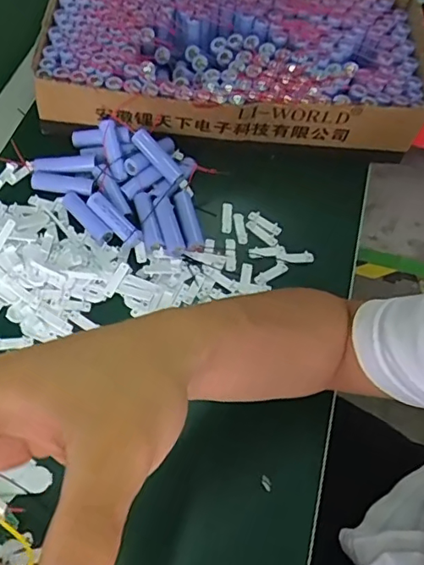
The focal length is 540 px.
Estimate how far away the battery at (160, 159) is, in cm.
56.4
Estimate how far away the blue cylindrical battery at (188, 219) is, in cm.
55.5
